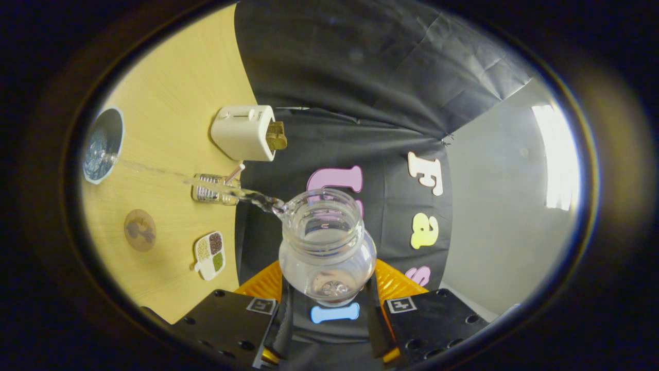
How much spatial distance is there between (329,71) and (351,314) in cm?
139.3

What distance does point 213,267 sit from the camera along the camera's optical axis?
352 millimetres

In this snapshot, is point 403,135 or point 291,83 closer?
point 291,83

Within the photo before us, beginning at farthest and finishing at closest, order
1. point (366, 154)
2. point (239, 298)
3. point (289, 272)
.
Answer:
point (366, 154) → point (289, 272) → point (239, 298)

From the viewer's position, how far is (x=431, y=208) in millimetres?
942

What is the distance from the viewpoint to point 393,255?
81.3 centimetres

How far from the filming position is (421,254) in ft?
2.815

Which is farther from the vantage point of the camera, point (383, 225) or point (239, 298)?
point (383, 225)

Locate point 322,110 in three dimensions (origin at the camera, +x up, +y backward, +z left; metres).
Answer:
(0.557, -0.905, 0.066)

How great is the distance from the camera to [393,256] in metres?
0.813

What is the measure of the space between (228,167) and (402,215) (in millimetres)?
877

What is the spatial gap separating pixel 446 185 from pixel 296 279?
126.1cm

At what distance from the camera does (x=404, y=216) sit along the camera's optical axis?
878 mm

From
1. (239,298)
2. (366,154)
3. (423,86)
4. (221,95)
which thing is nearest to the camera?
(239,298)

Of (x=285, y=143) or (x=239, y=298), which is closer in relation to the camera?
(x=239, y=298)

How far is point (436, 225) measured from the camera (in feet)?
3.031

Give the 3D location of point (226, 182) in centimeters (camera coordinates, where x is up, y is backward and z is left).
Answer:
(2.6, -34.4, 25.4)

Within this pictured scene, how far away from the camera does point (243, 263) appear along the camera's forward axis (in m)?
0.664

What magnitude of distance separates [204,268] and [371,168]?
903 mm

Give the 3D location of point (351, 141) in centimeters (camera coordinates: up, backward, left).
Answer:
(33.2, -93.3, -10.3)

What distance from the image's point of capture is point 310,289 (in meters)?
0.090

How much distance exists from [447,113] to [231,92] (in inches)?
44.95

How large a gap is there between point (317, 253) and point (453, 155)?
62.05 inches
